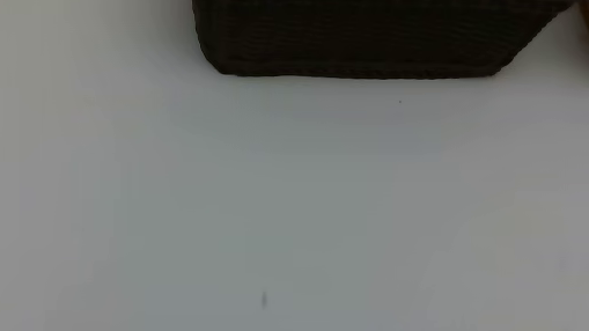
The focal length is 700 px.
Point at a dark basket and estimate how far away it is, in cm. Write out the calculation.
Position in the image: (358, 27)
Opposite edges: (192, 9), (566, 9)
Apparent span = 566 - 192 = 374 px
Physical span ≈ 25.0 cm
Depth = focal length · physical span / apparent span = 700 · 25.0 / 374 = 46.8 cm
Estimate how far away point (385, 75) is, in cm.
53.7
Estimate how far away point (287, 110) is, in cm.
51.8
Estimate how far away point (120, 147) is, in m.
0.47
